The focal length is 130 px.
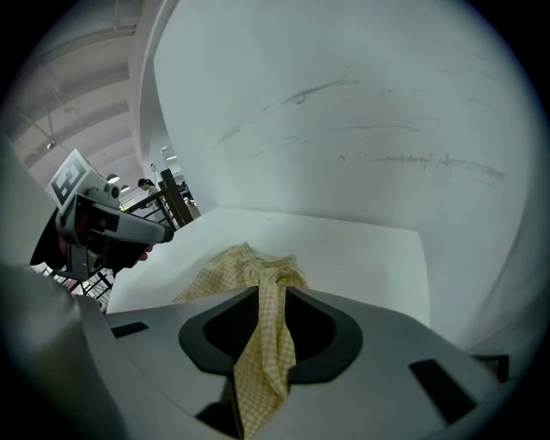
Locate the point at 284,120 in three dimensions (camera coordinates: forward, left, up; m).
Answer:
(0.265, -0.027, 0.242)

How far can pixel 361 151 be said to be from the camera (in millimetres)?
205

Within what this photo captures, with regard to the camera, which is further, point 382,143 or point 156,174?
point 156,174

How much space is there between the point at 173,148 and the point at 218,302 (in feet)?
3.841

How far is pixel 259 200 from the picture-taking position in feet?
1.499

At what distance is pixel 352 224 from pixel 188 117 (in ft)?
2.713

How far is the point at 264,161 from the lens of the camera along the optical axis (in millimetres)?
363

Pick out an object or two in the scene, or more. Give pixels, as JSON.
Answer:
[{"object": "pants", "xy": [241, 266]}, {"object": "cloth", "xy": [262, 344]}]

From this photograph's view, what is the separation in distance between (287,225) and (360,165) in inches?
8.68

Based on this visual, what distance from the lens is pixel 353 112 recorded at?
0.176 m

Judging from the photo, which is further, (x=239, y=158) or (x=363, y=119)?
(x=239, y=158)

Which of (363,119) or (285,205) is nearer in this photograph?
(363,119)

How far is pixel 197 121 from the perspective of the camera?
1.484 feet

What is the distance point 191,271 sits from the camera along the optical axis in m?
0.276

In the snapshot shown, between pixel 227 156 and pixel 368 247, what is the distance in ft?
1.700

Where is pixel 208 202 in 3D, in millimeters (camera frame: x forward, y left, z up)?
(767, 409, 120)

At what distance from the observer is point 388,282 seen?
13.6 centimetres

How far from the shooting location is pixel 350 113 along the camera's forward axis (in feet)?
0.594
